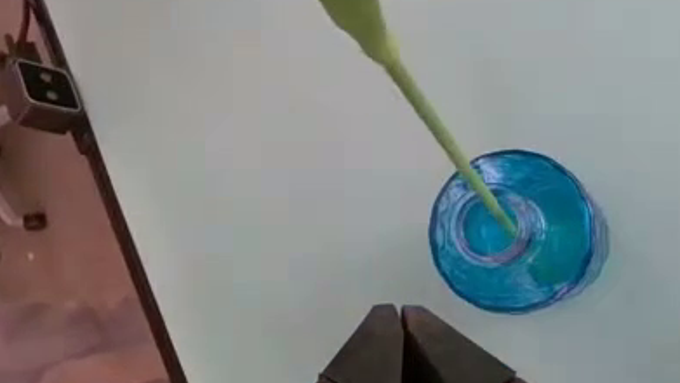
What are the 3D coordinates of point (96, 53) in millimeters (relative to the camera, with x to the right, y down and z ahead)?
(-196, -111, 468)

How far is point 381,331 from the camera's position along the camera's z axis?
8.9 centimetres

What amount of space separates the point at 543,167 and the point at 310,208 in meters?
0.168

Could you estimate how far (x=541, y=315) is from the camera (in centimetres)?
27.8

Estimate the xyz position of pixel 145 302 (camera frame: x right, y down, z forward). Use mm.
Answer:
(-144, 82, 417)

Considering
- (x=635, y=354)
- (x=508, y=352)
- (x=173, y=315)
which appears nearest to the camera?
(x=635, y=354)

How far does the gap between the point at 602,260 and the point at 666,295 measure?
3.3 centimetres

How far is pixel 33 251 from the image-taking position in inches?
71.69

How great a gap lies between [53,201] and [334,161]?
170.9cm

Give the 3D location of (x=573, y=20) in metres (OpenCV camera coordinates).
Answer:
(0.119, -0.087, 0.290)

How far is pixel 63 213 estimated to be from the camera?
69.67 inches

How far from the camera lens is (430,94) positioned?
32.4cm

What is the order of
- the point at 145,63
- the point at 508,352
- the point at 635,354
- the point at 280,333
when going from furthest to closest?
the point at 145,63
the point at 280,333
the point at 508,352
the point at 635,354

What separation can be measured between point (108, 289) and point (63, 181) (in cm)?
40.0

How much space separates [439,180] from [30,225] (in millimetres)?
1834

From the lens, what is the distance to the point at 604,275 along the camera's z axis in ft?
0.875

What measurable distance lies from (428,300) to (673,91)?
15.8 cm

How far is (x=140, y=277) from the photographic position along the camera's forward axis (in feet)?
1.373

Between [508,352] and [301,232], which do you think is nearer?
[508,352]

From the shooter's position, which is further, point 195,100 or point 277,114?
point 195,100

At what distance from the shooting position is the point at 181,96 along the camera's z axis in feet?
1.369

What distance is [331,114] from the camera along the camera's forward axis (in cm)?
35.4

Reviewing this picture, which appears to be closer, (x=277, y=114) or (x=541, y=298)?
(x=541, y=298)
